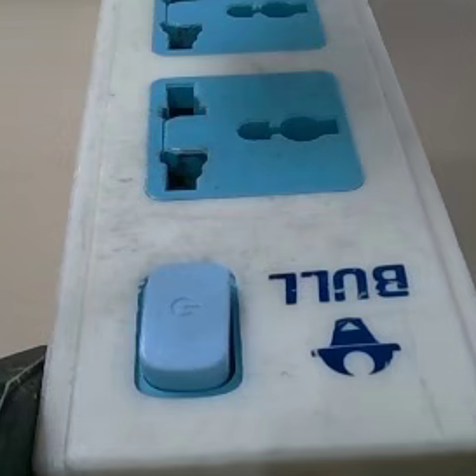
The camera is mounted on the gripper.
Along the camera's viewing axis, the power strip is 7.6cm out.
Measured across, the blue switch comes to 1.0cm.
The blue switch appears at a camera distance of 7.7cm.
